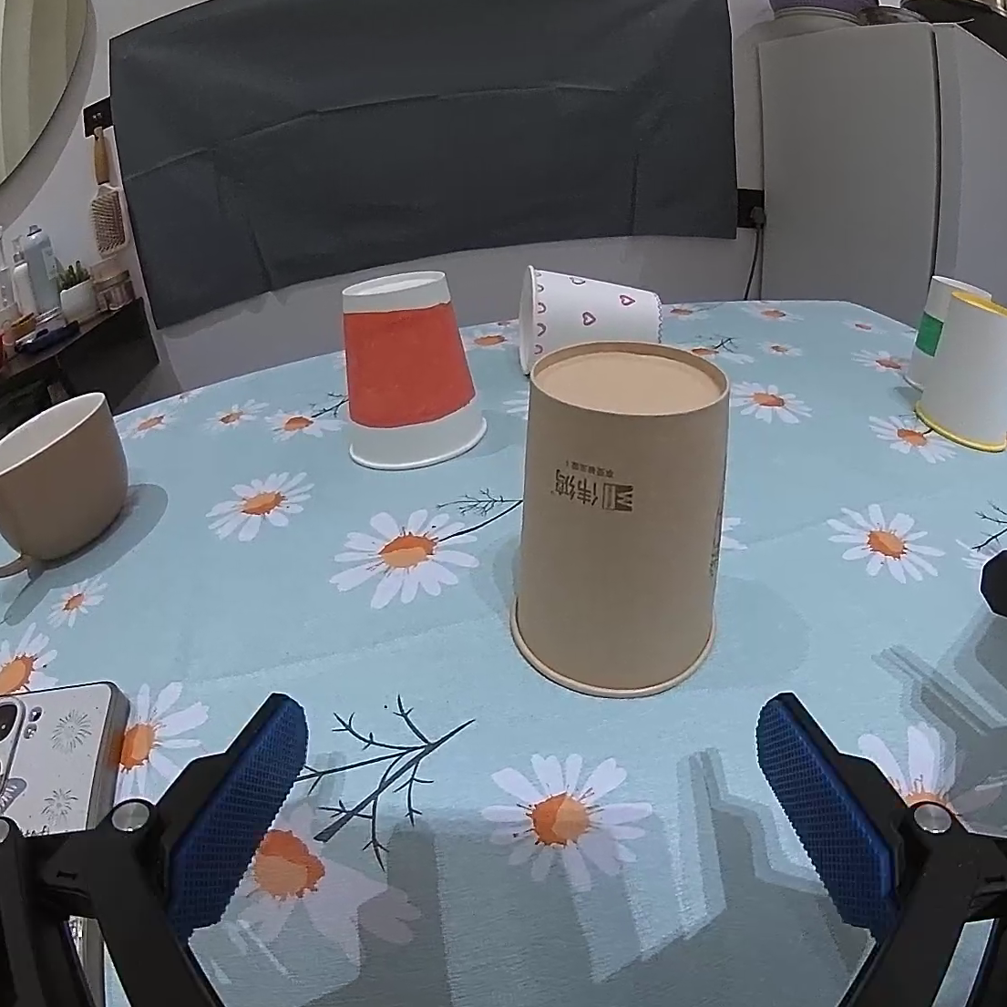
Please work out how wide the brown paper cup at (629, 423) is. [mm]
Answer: 53 millimeters
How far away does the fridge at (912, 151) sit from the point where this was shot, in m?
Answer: 0.569 meters
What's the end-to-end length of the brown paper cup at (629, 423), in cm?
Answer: 10.4 centimeters
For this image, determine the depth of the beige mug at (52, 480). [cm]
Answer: 20.9 centimeters
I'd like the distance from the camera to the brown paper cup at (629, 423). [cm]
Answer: 12.0 centimeters
